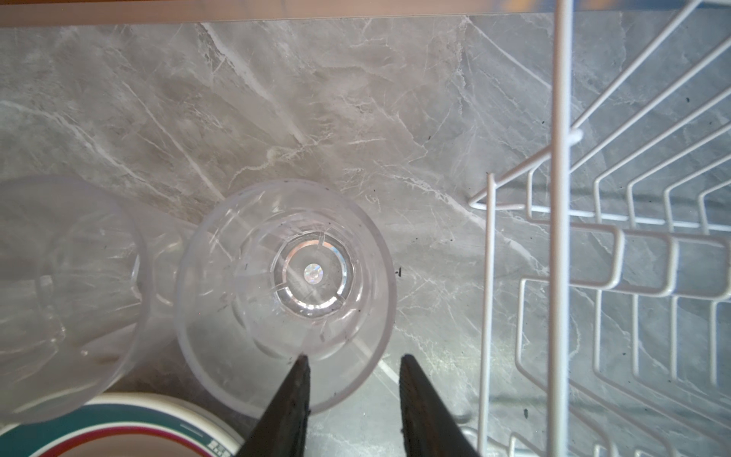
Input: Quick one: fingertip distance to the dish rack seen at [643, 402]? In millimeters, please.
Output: 236
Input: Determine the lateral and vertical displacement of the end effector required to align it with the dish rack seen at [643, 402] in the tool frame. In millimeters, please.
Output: 208 right and 102 down
